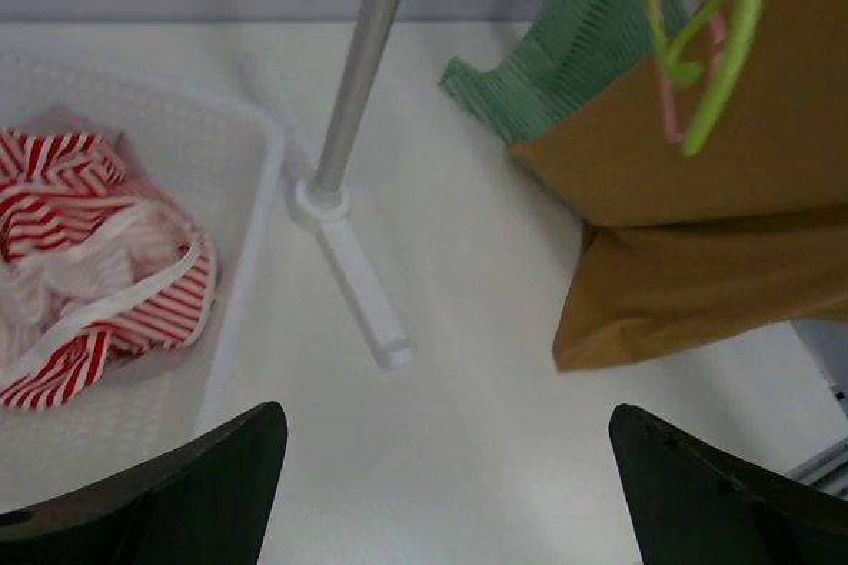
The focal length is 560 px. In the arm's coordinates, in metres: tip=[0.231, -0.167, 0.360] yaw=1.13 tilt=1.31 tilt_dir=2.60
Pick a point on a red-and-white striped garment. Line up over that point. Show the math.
Red-and-white striped garment: pixel (106, 268)
Spot straight below the gripper: (309, 541)
Offset right in the picture ≈ -0.162 m
Offset up in the picture ≈ 0.156 m
Picture right, in the arm's axes = (cos(yaw), sin(yaw)) = (cos(1.13), sin(1.13)) = (0.427, 0.904)
Picture up, in the arm's axes = (-sin(yaw), cos(yaw)) = (-0.904, 0.427)
Move = offset right * picture right + offset up * picture up = -0.162 * (0.427, 0.904) + 0.156 * (-0.904, 0.427) = (-0.210, -0.080) m
Goal = tip + move = (0.231, -0.167) + (-0.210, -0.080) = (0.021, -0.247) m
Length of the move = sqrt((-0.210)^2 + (-0.080)^2) = 0.225 m
Lined up before the move (within 0.02 m)? 0.225 >= 0.02, so no
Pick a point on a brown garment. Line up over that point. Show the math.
Brown garment: pixel (787, 222)
Spot straight below the gripper: (309, 541)
Offset right in the picture ≈ 0.323 m
Offset up in the picture ≈ 0.236 m
Picture right, in the arm's axes = (cos(yaw), sin(yaw)) = (cos(1.13), sin(1.13)) = (0.427, 0.904)
Picture up, in the arm's axes = (-sin(yaw), cos(yaw)) = (-0.904, 0.427)
Move = offset right * picture right + offset up * picture up = 0.323 * (0.427, 0.904) + 0.236 * (-0.904, 0.427) = (-0.075, 0.393) m
Goal = tip + move = (0.231, -0.167) + (-0.075, 0.393) = (0.156, 0.226) m
Length of the move = sqrt((-0.075)^2 + 0.393^2) = 0.400 m
Lined up before the move (within 0.02 m)? 0.400 >= 0.02, so no
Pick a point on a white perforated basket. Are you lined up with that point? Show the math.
White perforated basket: pixel (210, 150)
Spot straight below the gripper: (309, 541)
Offset right in the picture ≈ -0.128 m
Offset up in the picture ≈ 0.310 m
Picture right, in the arm's axes = (cos(yaw), sin(yaw)) = (cos(1.13), sin(1.13)) = (0.427, 0.904)
Picture up, in the arm's axes = (-sin(yaw), cos(yaw)) = (-0.904, 0.427)
Move = offset right * picture right + offset up * picture up = -0.128 * (0.427, 0.904) + 0.310 * (-0.904, 0.427) = (-0.335, 0.017) m
Goal = tip + move = (0.231, -0.167) + (-0.335, 0.017) = (-0.104, -0.150) m
Length of the move = sqrt((-0.335)^2 + 0.017^2) = 0.335 m
Lined up (within 0.02 m)? 0.335 >= 0.02, so no
